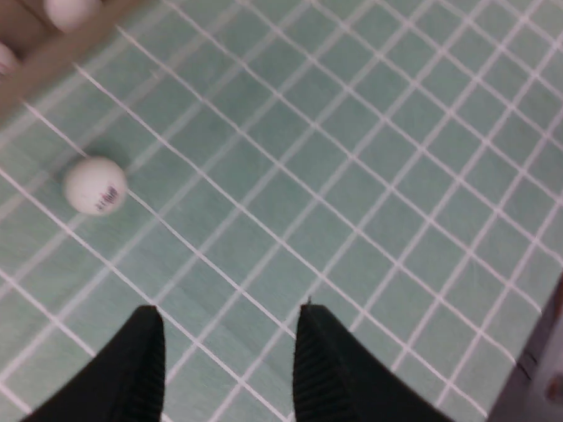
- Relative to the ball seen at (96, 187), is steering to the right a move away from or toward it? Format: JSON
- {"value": "away from"}
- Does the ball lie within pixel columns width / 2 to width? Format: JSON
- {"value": "no"}
